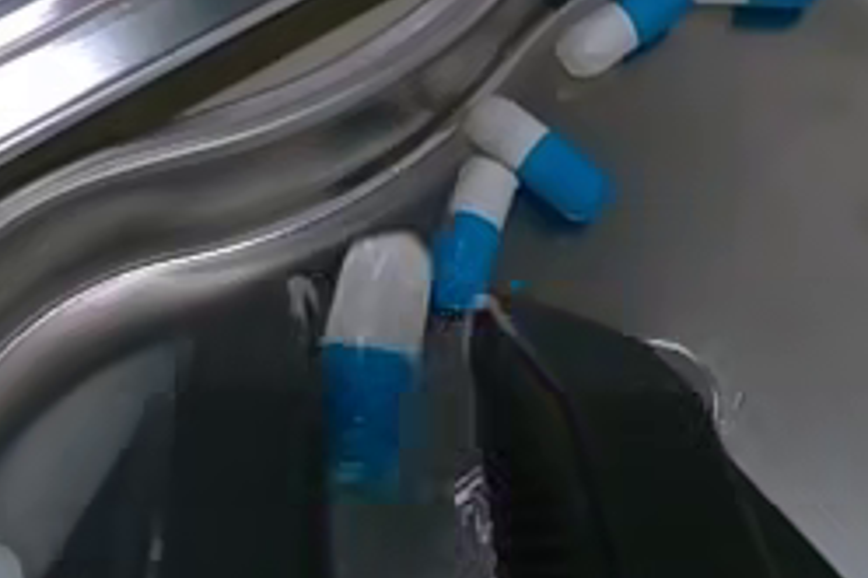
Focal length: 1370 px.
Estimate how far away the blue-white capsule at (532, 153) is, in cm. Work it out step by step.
Actual size ≈ 2.0 cm
Edges: (476, 106), (600, 209)
Size in the image = sqrt((600 - 476)^2 + (209 - 106)^2) = 161 px
Depth = focal length * actual size / size in the image = 1370 * 2.0 / 161 = 17.0 cm
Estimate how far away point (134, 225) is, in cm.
16.0
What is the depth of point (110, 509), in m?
0.074
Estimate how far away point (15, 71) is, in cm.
15.5
